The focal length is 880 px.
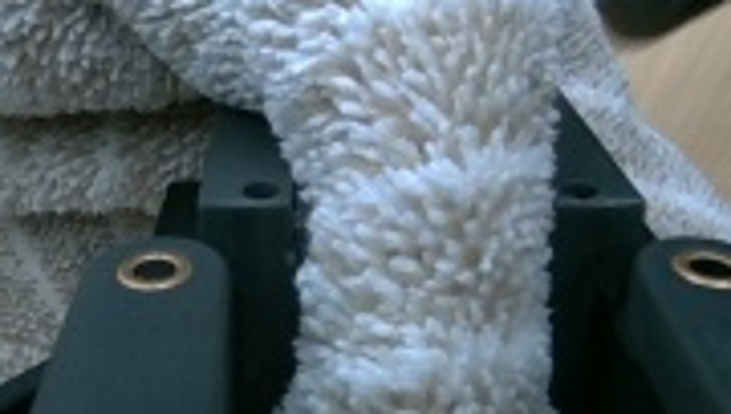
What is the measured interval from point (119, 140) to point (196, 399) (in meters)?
0.059

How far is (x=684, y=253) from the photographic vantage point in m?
0.079

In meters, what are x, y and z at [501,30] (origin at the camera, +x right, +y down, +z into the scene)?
(0.013, -0.017, 0.083)

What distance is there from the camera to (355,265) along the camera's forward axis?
0.257ft

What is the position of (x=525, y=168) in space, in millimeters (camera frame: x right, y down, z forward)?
(14, -4, 81)

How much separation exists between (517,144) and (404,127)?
0.011 metres

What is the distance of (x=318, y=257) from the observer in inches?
3.16

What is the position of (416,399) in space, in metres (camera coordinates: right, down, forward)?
(0.004, 0.016, 0.075)

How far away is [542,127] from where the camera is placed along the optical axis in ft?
0.276

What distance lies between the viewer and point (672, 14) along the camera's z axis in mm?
222

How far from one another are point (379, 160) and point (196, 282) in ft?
0.064

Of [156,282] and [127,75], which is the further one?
[127,75]

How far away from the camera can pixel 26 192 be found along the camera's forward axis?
11.0 cm

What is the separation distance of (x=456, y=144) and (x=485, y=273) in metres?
0.012

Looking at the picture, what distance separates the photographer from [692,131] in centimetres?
34.0

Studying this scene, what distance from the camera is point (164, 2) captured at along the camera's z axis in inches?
3.49

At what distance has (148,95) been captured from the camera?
0.103 m

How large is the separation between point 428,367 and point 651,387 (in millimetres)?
18

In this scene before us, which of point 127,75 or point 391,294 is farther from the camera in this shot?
point 127,75

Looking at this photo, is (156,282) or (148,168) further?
(148,168)

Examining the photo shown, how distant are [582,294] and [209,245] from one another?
3.5cm
